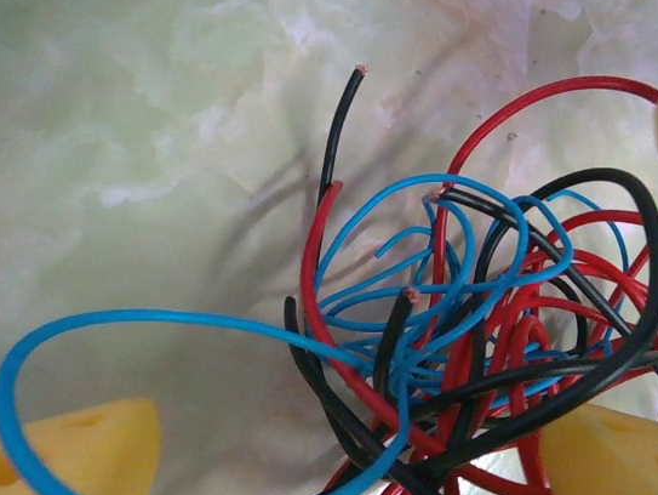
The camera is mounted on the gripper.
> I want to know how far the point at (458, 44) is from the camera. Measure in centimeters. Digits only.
17.5
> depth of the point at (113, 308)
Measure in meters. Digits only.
0.126
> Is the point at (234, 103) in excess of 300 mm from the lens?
No.
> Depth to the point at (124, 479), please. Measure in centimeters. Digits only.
8.3
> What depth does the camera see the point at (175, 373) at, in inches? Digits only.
5.0
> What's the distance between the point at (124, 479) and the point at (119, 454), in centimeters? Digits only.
0.6
